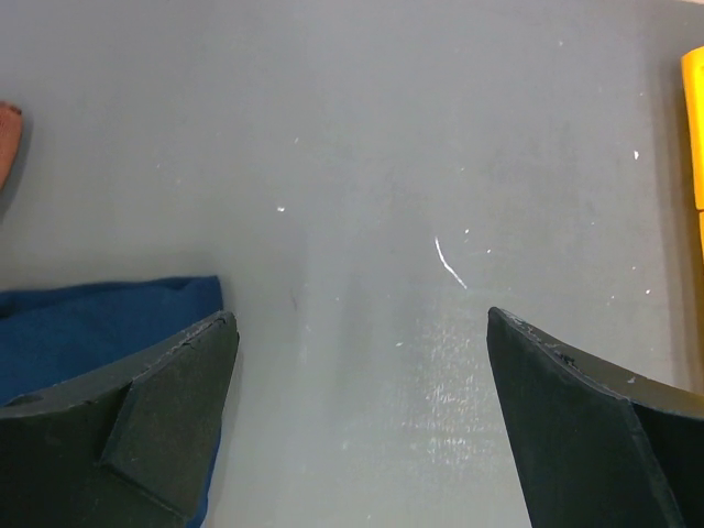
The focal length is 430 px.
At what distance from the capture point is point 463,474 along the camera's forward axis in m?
0.285

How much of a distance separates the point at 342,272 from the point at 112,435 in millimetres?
215

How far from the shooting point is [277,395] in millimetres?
273

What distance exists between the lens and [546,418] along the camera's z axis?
0.326 ft

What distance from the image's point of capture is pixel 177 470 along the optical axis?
0.337 ft

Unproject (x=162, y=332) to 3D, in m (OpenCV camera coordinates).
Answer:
(-0.111, 0.039, 0.243)

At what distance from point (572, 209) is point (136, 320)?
1.000ft

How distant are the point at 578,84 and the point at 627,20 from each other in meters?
0.076

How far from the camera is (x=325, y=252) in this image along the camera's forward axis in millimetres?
288

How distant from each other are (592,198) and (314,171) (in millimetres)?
210

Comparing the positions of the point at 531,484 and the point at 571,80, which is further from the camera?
the point at 571,80

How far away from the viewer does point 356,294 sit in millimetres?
288

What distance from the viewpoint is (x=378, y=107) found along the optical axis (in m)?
0.305

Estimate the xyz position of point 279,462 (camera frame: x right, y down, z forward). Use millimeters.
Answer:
(-49, 124, 268)

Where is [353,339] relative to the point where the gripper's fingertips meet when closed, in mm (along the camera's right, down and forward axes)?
(-4, 30, 135)

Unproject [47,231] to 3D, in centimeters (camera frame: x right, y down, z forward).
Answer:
(-19.2, -2.1, 26.3)

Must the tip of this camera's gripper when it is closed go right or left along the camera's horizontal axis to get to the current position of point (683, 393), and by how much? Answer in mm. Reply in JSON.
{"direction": "right", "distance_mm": 60}

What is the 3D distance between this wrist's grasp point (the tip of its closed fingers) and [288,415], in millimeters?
152

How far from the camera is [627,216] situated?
326 mm

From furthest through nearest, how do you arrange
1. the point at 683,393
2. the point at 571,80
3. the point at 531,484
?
1. the point at 571,80
2. the point at 531,484
3. the point at 683,393

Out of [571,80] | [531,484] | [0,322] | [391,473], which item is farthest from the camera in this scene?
[571,80]

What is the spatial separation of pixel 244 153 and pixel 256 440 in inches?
7.33

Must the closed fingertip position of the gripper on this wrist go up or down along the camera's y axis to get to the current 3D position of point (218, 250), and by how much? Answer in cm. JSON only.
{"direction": "up", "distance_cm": 2.9}

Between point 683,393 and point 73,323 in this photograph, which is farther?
point 73,323

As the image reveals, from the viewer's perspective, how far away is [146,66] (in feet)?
0.932

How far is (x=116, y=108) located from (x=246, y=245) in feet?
0.407

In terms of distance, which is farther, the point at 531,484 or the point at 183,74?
the point at 183,74
